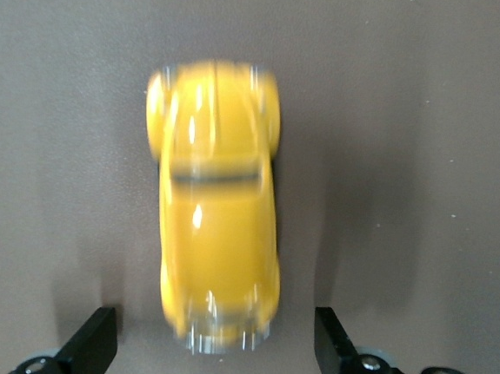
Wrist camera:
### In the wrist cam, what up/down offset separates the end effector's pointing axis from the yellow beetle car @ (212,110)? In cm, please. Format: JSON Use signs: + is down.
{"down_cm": -9.1}

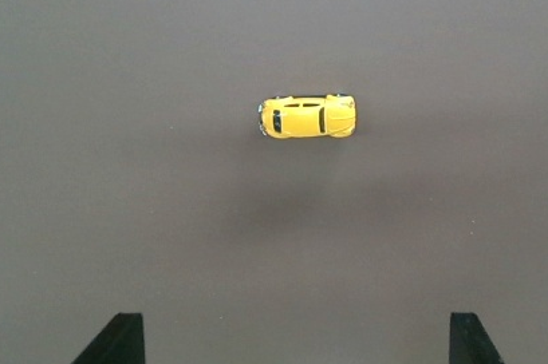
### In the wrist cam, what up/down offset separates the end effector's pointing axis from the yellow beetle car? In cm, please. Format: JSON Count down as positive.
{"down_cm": -3.6}

